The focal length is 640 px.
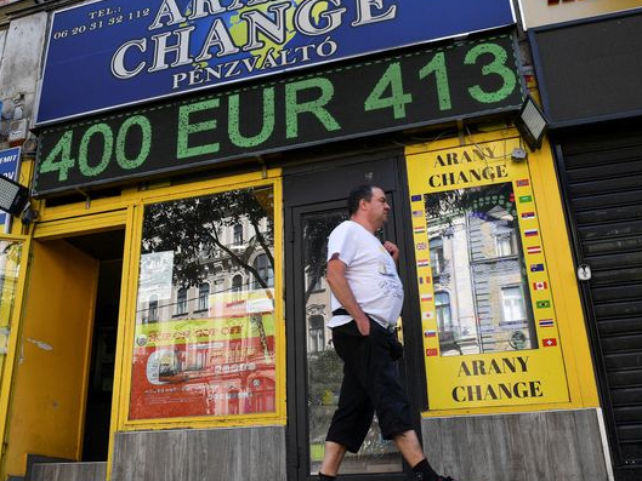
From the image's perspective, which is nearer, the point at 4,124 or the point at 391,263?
the point at 391,263

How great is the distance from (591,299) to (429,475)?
2466 mm

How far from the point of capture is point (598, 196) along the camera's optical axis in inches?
206

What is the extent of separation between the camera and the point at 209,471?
4.94 m

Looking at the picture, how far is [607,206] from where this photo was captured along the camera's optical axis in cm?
519

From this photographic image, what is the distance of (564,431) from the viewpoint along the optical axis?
441 cm

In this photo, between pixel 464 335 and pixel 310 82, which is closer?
pixel 464 335

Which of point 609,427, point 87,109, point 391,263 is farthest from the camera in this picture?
point 87,109

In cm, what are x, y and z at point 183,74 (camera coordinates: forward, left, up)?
(648, 141, 170)

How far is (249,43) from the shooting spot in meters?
6.43

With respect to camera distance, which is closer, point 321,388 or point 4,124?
point 321,388

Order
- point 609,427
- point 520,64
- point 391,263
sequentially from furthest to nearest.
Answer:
1. point 520,64
2. point 609,427
3. point 391,263

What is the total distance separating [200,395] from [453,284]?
2.28m

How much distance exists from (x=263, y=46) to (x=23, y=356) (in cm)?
385

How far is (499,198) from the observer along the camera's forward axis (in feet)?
17.1

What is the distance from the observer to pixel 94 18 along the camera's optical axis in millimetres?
7228

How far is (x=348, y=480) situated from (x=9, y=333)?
3540mm

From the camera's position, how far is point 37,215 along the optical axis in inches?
252

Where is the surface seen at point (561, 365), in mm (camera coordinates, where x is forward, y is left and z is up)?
(4608, -1668, -875)

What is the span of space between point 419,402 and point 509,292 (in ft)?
3.51

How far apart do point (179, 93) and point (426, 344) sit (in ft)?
11.4

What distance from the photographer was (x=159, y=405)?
5379 mm

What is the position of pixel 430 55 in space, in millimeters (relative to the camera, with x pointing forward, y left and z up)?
(5695, -939, 1614)
